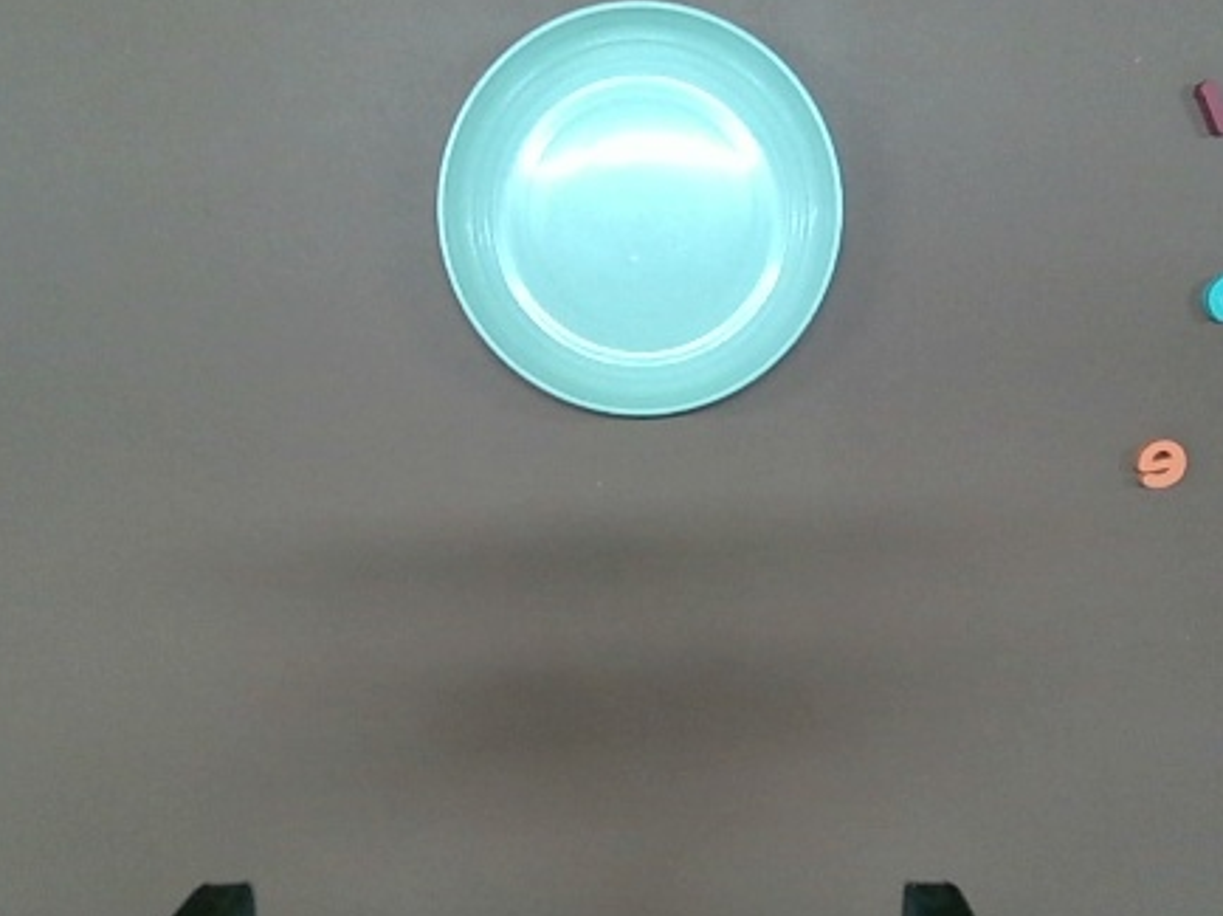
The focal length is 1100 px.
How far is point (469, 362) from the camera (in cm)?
56.5
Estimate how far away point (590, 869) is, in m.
0.617
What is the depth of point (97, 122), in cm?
54.1
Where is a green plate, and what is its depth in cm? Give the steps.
Location: (638, 204)
Endpoints: (494, 63), (785, 354)
Apparent size = √((785 - 494)² + (354 - 63)²) = 412 px
Real size ≈ 19.8 cm
Depth = focal length · real size / apparent size = 1100 · 19.8 / 412 = 52.9 cm
